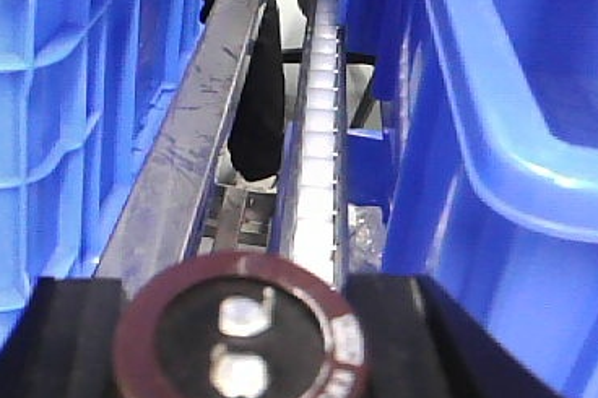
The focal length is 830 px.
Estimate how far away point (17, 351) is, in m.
0.09
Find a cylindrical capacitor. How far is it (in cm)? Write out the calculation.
Pixel: (241, 363)
Edge pixels: (119, 392), (363, 392)
Span in the image = 363 - 119 = 244 px
Real span ≈ 2.5 cm
Distance = focal length × real span / span in the image = 830 × 2.5 / 244 = 8.5 cm
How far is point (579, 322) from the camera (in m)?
0.22
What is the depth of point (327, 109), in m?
0.61
